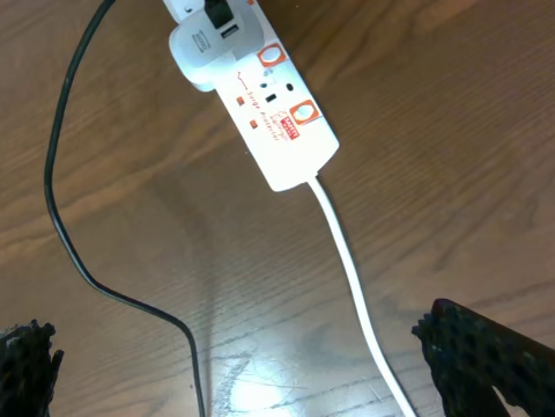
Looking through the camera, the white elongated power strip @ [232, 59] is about 27.5 cm away.
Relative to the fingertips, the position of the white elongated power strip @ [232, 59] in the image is higher.
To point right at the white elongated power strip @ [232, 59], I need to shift 0.6 cm to the right and 5.5 cm up.
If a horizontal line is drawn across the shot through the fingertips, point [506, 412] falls below it.
